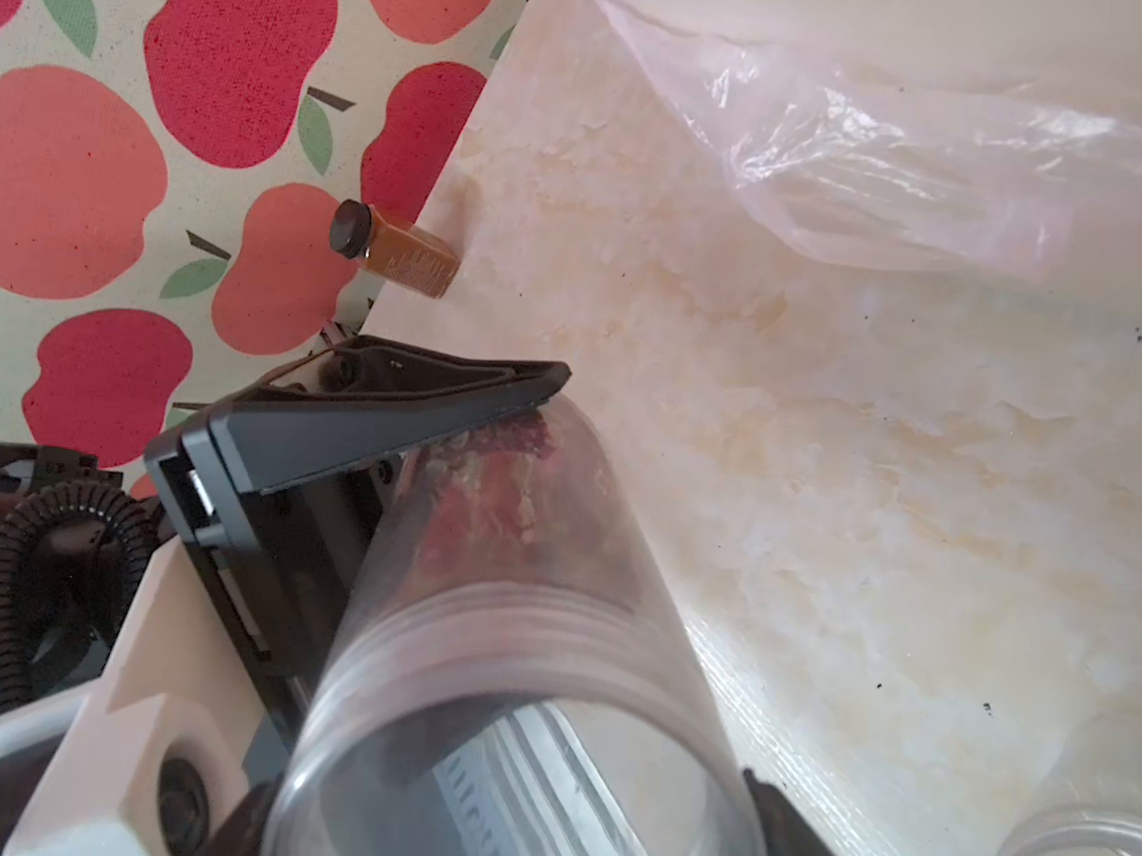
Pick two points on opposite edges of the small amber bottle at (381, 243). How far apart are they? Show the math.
True size ≈ 11.2 cm
Edge pixels: (333, 219), (451, 278)
Apparent size = sqrt((451 - 333)^2 + (278 - 219)^2) = 132 px
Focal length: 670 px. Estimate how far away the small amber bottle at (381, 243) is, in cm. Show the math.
Distance = focal length * true size / apparent size = 670 * 11.2 / 132 = 56.8 cm
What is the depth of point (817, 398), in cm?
36.7
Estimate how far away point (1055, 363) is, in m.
0.297
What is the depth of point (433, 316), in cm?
61.8
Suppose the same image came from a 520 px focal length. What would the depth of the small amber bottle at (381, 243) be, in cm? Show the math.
Distance = focal length * true size / apparent size = 520 * 11.2 / 132 = 44.1 cm
